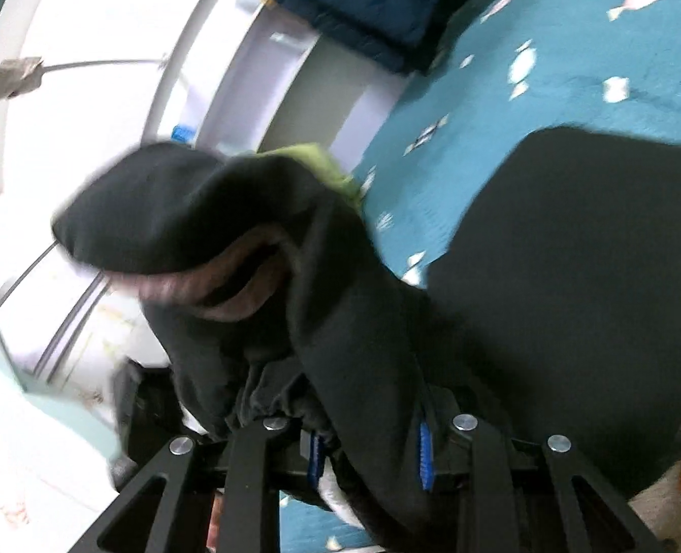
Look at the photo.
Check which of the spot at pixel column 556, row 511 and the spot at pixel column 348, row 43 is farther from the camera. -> spot at pixel column 348, row 43
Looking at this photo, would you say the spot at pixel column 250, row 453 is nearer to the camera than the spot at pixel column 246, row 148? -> Yes.
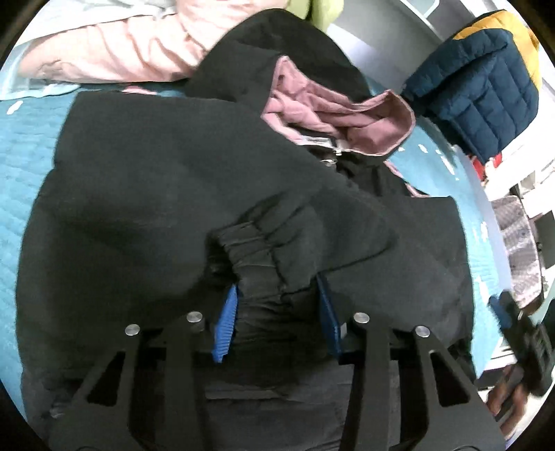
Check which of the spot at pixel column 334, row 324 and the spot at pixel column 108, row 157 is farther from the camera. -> spot at pixel column 108, row 157
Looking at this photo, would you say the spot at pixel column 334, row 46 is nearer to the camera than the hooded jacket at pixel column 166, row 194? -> No.
